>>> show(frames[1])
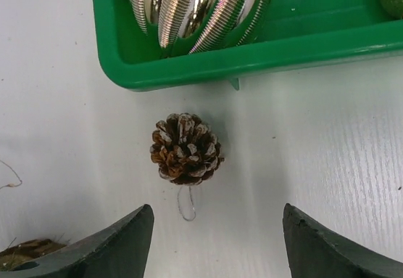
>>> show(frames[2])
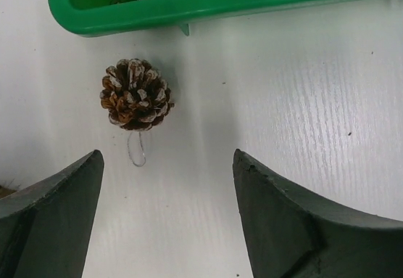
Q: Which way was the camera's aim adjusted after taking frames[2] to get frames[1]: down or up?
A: Up
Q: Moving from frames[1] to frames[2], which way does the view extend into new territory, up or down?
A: Down
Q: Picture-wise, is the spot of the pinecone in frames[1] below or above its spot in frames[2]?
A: Below
